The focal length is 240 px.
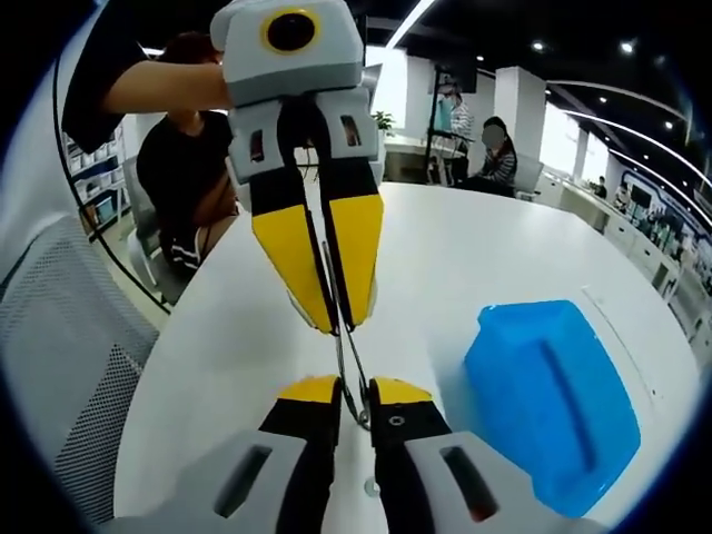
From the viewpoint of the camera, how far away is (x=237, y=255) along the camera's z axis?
0.913 ft

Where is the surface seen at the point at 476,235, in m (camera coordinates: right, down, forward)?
(0.205, -0.062, 0.363)

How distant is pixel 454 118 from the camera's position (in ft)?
4.59

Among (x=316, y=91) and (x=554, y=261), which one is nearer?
(x=316, y=91)

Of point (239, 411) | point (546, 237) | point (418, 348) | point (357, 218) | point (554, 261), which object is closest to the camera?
point (357, 218)

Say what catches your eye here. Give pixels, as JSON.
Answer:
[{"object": "thin tweezers", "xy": [348, 368]}]

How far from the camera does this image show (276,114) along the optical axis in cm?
9.9

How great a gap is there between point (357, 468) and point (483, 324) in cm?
12.4

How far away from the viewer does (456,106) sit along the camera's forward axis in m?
1.38

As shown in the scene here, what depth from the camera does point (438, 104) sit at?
4.481 feet

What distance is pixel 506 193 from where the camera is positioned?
1.57m

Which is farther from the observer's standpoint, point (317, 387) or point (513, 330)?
point (513, 330)

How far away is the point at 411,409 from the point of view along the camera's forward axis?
0.242ft

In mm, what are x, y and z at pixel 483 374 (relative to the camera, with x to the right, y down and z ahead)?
(89, 73, 137)

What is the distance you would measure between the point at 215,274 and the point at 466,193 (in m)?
0.62

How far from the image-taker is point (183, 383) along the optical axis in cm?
13.1

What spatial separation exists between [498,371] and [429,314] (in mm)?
99

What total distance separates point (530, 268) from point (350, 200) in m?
0.34
